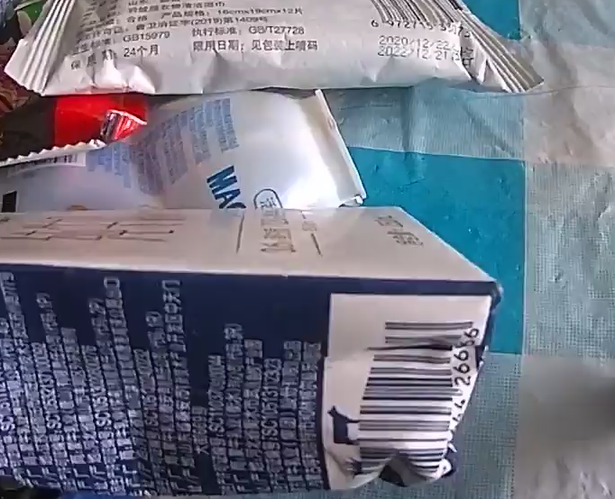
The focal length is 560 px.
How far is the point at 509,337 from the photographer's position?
116 millimetres

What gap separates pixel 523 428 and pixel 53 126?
122 mm

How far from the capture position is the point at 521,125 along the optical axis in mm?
147

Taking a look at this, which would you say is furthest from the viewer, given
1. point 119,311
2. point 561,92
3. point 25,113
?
point 561,92

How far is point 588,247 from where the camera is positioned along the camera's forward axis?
0.404ft

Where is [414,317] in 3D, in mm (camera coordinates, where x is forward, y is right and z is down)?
(63, 12, 8)

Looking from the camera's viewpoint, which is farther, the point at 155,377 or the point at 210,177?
the point at 210,177

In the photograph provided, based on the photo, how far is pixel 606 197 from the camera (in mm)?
130

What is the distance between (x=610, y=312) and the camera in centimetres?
11.4

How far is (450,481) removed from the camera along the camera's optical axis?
0.102 metres

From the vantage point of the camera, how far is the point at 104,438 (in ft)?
0.226

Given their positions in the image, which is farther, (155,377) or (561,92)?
(561,92)

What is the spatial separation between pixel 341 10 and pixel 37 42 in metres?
0.081

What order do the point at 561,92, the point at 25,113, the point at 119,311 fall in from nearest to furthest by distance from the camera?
the point at 119,311
the point at 25,113
the point at 561,92

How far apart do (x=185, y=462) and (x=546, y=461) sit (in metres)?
0.073

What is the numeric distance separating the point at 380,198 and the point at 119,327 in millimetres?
92

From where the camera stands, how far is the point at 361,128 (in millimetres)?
157

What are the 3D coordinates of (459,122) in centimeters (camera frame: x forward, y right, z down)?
(15.2, 4.3, -3.6)

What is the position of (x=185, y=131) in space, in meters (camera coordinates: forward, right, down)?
(0.126, -0.029, -0.027)

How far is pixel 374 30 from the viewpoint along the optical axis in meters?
0.132

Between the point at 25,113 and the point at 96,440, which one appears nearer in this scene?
the point at 96,440

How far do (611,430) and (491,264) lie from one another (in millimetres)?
49

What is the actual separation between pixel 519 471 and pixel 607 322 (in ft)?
0.134
